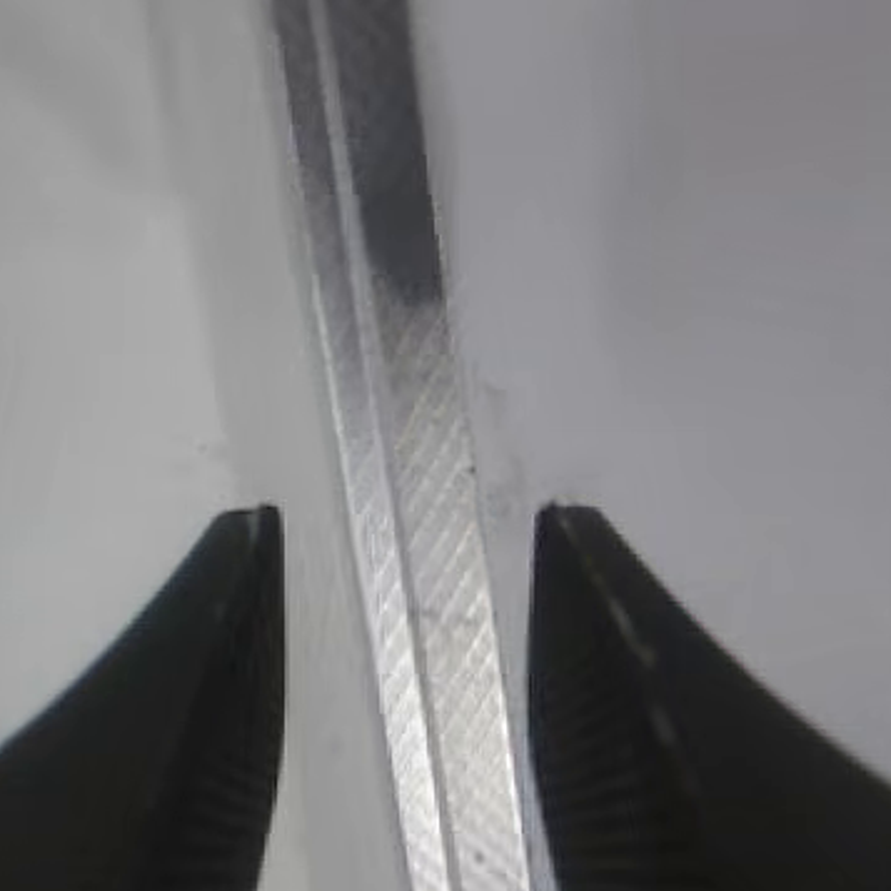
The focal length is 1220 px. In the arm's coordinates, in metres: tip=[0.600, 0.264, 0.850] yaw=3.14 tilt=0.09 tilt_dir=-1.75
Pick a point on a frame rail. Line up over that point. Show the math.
Frame rail: pixel (388, 465)
Spot straight below the gripper: (404, 438)
Error right in the image ≈ -0.003 m
Error up in the image ≈ -0.004 m
Image right, in the arm's axes = (cos(yaw), sin(yaw)) = (cos(3.14), sin(3.14)) = (-1.000, 0.002)
Image up, in the arm's axes = (-sin(yaw), cos(yaw)) = (-0.002, -1.000)
Move = error right · image right + error up · image up = -0.003 · (-1.000, 0.002) + (-0.004) · (-0.002, -1.000) = (0.003, 0.004) m
Target = tip + move = (0.600, 0.264) + (0.003, 0.004) = (0.603, 0.268) m
Distance to move = √(0.003² + 0.004²) = 0.005 m
Lined up already (within 0.02 m)? 0.005 < 0.02, so yes
